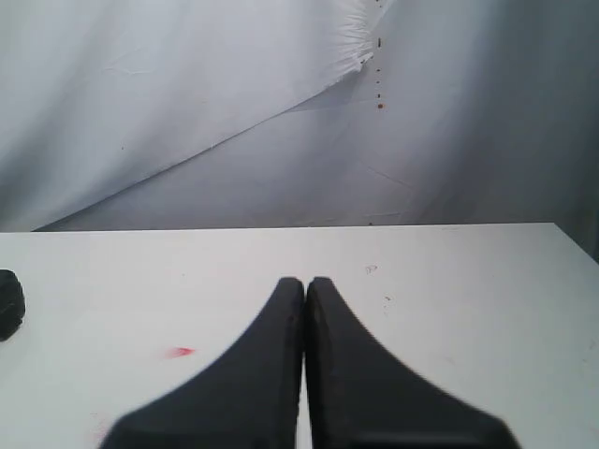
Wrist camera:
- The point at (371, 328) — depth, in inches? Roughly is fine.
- Close to 19in.
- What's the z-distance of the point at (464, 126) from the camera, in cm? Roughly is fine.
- I'd say 94cm.
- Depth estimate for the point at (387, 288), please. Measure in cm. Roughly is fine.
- Approximately 55cm.
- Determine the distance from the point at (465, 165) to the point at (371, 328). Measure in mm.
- Around 606mm.
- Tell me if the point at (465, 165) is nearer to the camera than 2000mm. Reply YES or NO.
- YES
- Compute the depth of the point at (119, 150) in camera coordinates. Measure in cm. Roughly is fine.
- Somewhere near 98cm.
